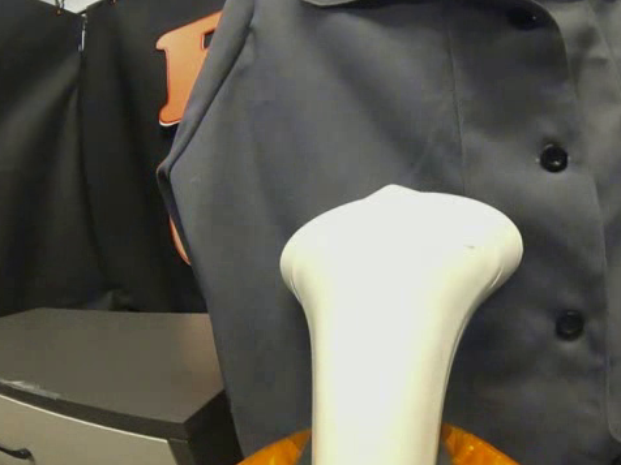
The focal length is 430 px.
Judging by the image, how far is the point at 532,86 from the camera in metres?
0.195

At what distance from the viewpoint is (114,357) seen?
0.386m

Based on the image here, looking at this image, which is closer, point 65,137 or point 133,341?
point 133,341

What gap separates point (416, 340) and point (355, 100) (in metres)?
0.167

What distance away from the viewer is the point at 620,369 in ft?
0.545

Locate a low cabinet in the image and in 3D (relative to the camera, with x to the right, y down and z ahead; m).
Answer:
[85, 405], at (-0.172, 0.141, 0.260)

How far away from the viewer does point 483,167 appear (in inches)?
7.95

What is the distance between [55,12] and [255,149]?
1.392m

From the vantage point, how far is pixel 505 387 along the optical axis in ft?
0.622

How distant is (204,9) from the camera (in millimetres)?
1047

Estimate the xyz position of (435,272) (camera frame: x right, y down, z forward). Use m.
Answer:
(0.039, 0.014, 0.129)

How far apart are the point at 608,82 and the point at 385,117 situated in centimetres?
13.3

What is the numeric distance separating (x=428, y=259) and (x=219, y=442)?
230 millimetres

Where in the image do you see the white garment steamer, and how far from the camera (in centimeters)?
[392, 340], 11.8 centimeters

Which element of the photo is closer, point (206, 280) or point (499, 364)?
point (499, 364)

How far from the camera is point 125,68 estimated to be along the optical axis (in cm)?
111.7

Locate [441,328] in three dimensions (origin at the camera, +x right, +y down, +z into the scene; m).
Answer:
(0.039, 0.033, 0.121)

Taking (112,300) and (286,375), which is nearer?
(286,375)

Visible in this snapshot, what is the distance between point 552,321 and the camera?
0.606 ft
